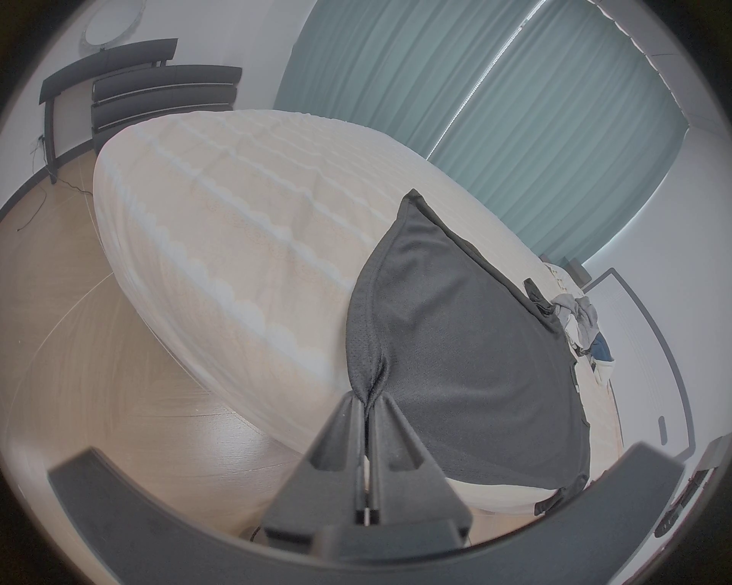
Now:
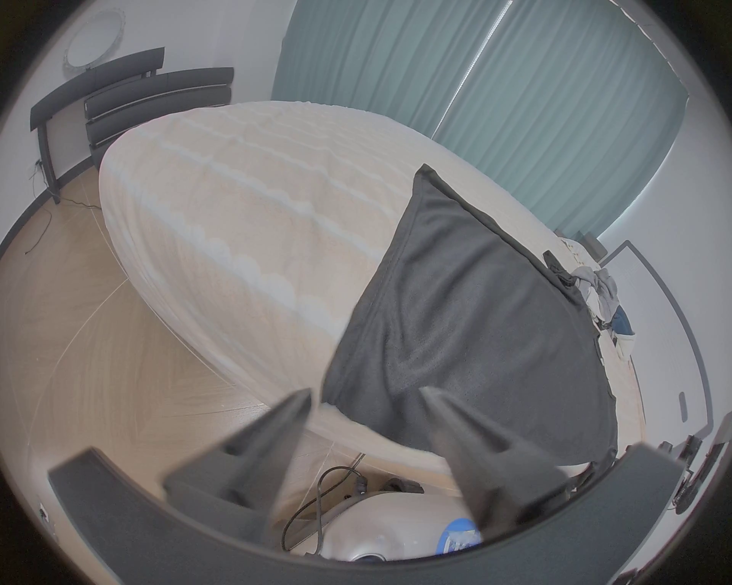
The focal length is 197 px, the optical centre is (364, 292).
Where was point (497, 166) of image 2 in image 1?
[489, 189]
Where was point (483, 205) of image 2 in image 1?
[468, 231]
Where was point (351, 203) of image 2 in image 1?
[331, 229]
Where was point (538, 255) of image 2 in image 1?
[518, 284]
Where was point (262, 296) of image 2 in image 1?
[235, 320]
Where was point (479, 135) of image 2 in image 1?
[474, 158]
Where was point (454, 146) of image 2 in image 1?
[449, 166]
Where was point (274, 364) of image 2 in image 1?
[244, 382]
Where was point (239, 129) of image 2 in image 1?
[234, 140]
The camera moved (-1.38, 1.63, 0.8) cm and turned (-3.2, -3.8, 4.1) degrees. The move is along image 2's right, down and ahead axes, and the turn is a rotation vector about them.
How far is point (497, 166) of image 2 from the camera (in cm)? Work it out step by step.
In image 1: (489, 189)
Lens distortion: too large to triangulate
Depth by eye ≈ 119.2 cm
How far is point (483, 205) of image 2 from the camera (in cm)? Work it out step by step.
In image 1: (468, 231)
Lens distortion: too large to triangulate
Depth by eye ≈ 42.4 cm
